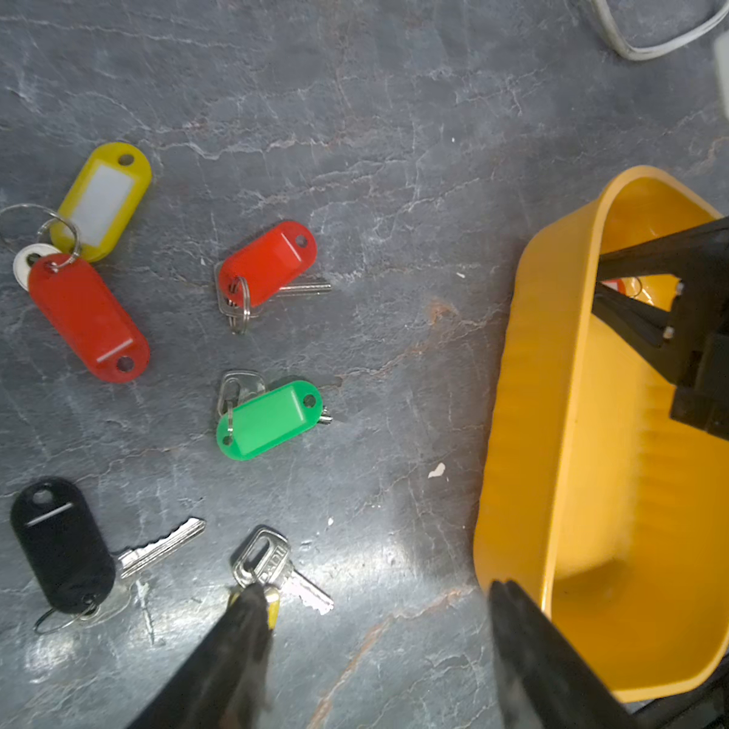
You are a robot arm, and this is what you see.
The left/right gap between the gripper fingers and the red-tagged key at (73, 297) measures 0.111 meters to the left.
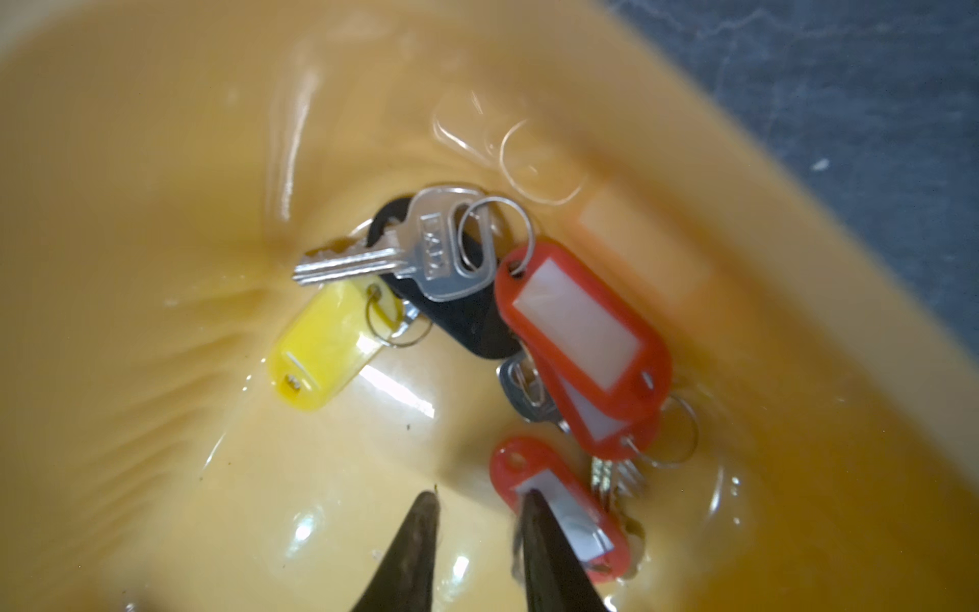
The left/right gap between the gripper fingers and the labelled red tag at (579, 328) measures 0.023 meters to the right.
